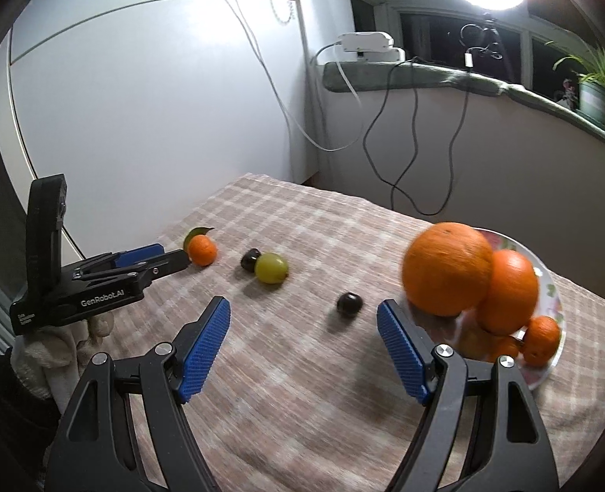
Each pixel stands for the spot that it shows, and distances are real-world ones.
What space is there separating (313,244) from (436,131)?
379mm

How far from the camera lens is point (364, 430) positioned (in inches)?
5.07

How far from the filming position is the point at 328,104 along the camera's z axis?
0.537m

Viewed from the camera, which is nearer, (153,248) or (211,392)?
(211,392)

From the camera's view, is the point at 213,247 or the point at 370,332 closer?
the point at 370,332

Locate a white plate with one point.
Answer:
(549,288)

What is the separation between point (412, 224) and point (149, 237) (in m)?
0.410

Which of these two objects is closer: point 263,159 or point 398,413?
point 398,413

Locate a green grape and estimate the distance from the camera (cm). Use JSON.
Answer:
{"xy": [271, 268], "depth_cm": 23.3}

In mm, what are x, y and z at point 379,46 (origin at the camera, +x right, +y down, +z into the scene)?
(174, -442, 376)

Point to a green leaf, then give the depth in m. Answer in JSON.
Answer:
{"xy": [194, 233], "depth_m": 0.282}

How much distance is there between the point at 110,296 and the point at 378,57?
0.631m

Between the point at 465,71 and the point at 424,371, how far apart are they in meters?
0.540

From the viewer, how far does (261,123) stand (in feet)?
1.536

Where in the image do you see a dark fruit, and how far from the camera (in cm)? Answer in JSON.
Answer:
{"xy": [250, 258], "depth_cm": 25.4}

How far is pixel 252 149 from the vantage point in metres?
0.476

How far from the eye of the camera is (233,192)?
40.0 cm

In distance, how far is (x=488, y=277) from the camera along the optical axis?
11.9 cm

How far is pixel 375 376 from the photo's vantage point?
160 mm

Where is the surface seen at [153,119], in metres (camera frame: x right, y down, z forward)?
(-0.234, -0.197, 0.284)

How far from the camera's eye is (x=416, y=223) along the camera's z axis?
28.4 centimetres
